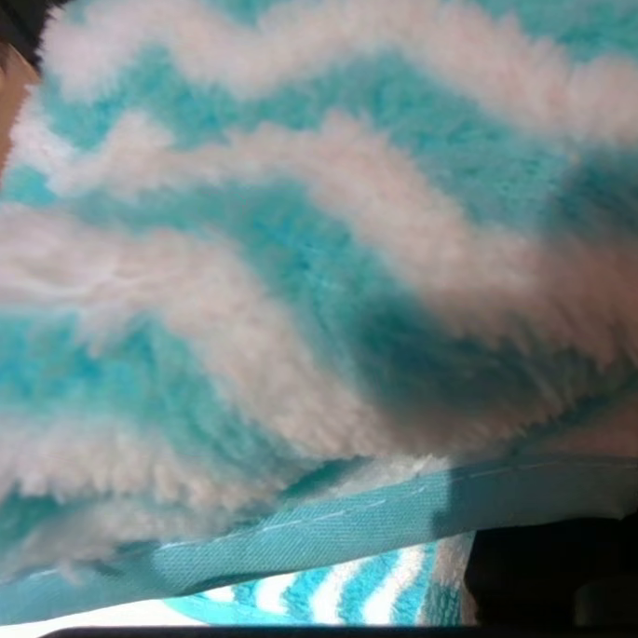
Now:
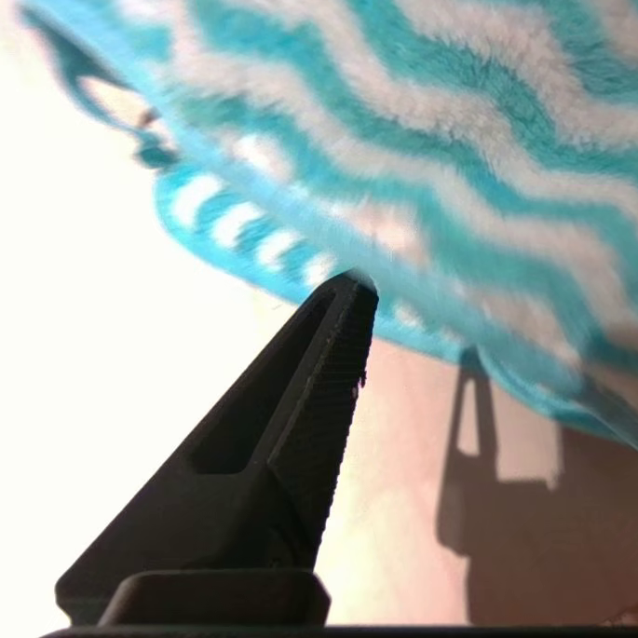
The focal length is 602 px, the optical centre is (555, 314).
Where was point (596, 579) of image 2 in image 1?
out of view
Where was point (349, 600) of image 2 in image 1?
out of view
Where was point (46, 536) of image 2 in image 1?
out of view
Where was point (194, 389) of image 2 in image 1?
out of view
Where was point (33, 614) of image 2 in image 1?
out of view
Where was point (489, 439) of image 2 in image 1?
out of view
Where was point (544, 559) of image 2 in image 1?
out of view
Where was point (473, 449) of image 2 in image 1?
out of view
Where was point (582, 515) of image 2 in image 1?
out of view
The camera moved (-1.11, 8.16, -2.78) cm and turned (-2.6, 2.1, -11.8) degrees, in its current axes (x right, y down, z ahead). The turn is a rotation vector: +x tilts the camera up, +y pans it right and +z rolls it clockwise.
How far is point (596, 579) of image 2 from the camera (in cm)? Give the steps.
Match in image 1: out of view, so can't triangulate
Estimated depth: about 22.7 cm
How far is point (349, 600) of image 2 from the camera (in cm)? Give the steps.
Match in image 1: out of view, so can't triangulate
Estimated depth: about 20.9 cm
